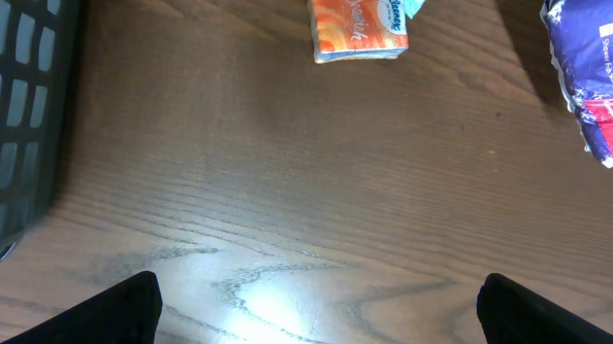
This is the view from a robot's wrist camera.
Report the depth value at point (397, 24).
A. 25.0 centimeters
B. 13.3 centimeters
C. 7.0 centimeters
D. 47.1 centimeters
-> A
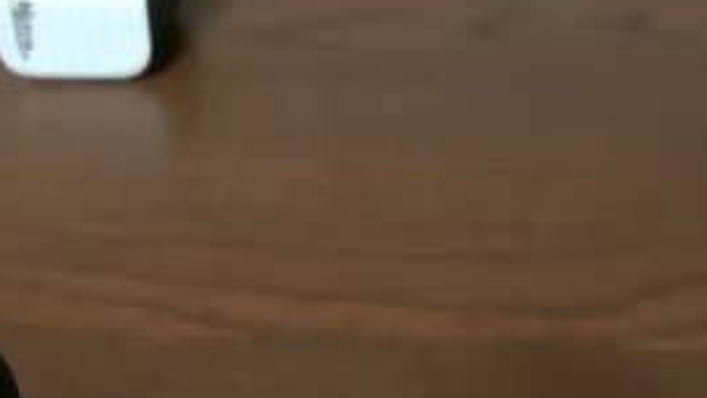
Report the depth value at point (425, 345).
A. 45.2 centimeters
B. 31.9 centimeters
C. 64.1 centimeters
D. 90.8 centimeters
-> B
